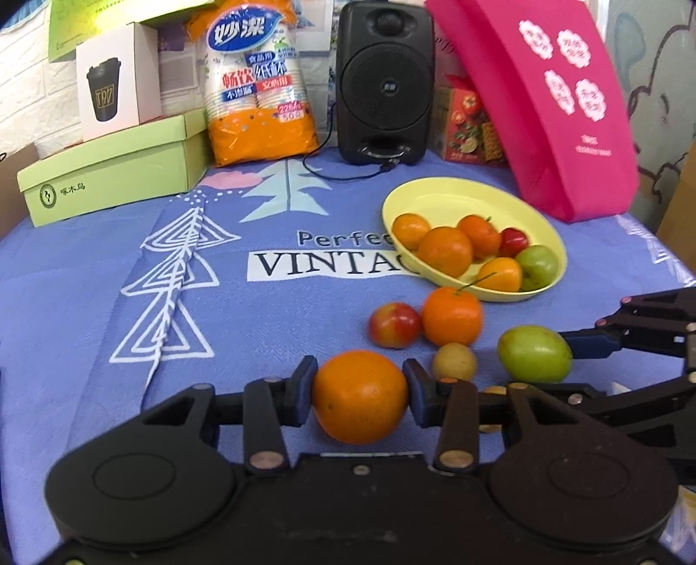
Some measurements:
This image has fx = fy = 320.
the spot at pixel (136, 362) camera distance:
0.167 m
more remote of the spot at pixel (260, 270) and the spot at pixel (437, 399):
the spot at pixel (260, 270)
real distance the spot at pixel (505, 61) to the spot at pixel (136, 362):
0.483 m
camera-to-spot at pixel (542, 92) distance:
0.315 m
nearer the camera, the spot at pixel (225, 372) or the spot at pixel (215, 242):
the spot at pixel (225, 372)
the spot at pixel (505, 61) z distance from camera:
0.304 m
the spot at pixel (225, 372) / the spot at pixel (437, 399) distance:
0.125 m
